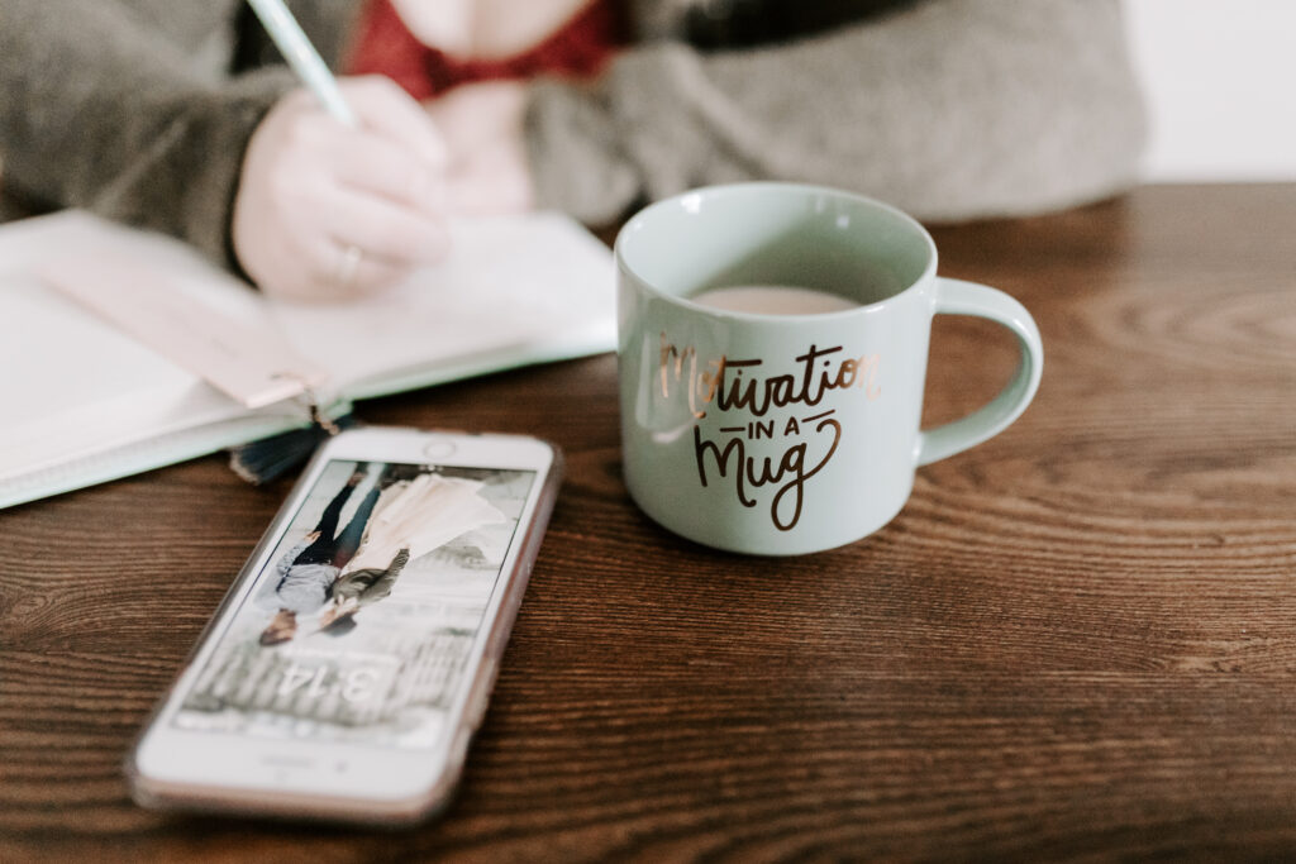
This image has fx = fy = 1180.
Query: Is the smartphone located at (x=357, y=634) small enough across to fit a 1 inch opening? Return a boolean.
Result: False
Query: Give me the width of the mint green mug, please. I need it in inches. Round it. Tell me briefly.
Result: In reality, the mint green mug is 5 inches wide.
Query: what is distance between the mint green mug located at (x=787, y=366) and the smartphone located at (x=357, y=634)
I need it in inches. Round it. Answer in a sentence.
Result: Measured point to point, the mint green mug located at (x=787, y=366) and the smartphone located at (x=357, y=634) are 5 inches apart.
